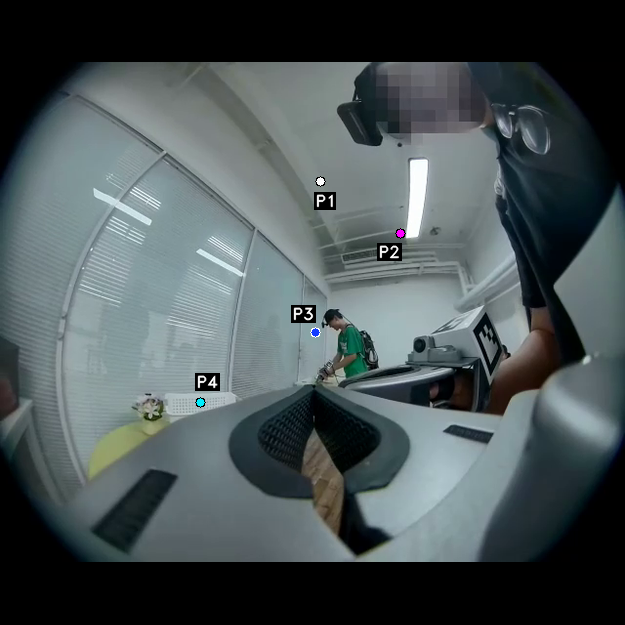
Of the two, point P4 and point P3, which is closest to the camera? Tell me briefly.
It's point P4.
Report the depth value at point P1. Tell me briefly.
Point P1 sits about 1.74 m away.
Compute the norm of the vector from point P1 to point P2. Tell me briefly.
approx 1.83 m
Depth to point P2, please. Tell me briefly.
Around 2.48 m.
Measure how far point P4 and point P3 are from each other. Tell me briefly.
Somewhere around 2.11 m.
